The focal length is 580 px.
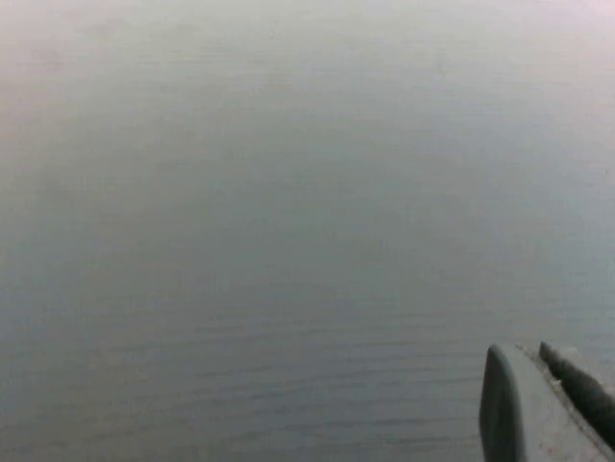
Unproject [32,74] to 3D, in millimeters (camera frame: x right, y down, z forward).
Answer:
(-126, -74, 268)

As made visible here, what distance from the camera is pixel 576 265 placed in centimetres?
17.2

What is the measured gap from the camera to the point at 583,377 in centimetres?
9.8

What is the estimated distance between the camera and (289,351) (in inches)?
5.69

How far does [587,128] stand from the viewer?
23.9cm

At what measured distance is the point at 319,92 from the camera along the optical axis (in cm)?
26.0

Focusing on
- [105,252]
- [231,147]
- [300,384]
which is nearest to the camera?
[300,384]

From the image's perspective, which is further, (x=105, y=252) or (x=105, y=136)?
(x=105, y=136)

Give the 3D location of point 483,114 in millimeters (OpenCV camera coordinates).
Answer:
(73, -52, 247)

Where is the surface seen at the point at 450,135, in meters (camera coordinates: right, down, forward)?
(0.056, -0.040, 0.232)

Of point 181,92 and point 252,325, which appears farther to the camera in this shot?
point 181,92

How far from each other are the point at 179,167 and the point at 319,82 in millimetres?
92

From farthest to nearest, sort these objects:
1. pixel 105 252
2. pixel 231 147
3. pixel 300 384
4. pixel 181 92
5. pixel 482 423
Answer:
pixel 181 92 > pixel 231 147 > pixel 105 252 > pixel 300 384 > pixel 482 423

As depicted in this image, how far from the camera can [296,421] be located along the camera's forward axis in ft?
0.425

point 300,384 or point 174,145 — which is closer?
point 300,384

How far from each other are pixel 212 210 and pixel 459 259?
0.259 feet

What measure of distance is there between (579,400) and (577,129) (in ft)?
0.561

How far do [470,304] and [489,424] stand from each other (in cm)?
5.1

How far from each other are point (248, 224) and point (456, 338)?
73mm

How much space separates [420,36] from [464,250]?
0.183 m

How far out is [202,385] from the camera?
0.136m

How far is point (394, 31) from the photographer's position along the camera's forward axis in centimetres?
32.4

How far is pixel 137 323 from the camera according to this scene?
0.150 m
